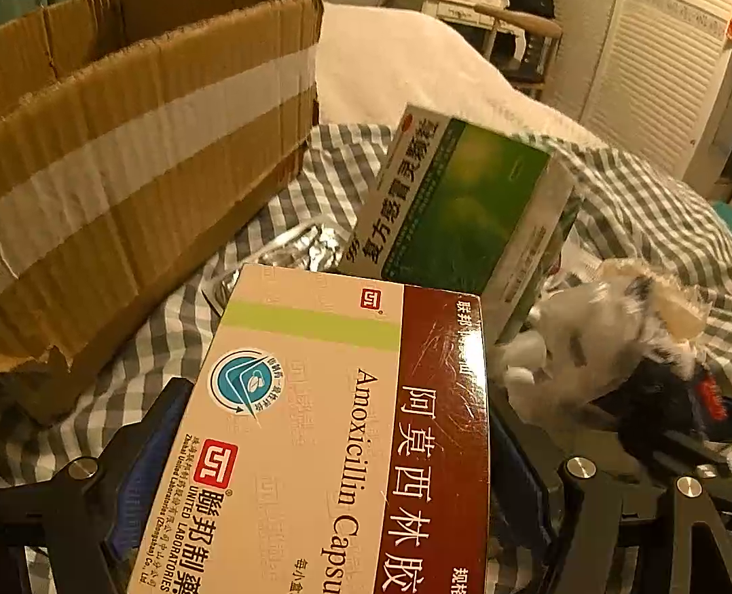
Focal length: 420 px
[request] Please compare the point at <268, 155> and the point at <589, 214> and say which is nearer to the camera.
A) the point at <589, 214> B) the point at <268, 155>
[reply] B)
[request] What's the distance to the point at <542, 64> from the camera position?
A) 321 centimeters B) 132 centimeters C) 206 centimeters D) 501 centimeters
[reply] C)
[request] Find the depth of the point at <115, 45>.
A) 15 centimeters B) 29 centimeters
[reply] B)
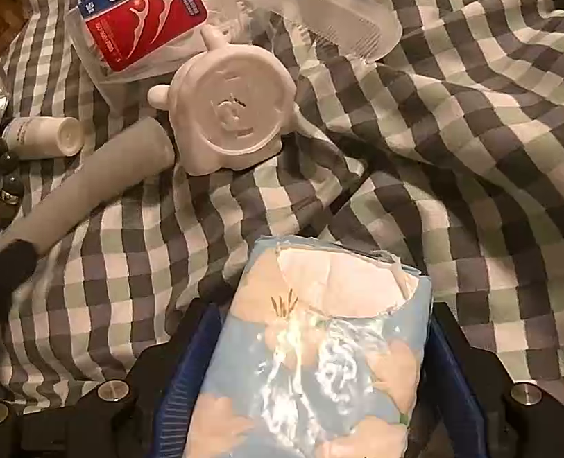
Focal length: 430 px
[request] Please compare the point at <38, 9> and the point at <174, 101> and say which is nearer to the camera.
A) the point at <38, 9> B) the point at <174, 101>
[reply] B)
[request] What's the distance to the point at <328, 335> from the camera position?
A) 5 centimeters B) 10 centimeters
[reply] B)
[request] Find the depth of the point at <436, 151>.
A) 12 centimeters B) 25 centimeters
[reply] A)
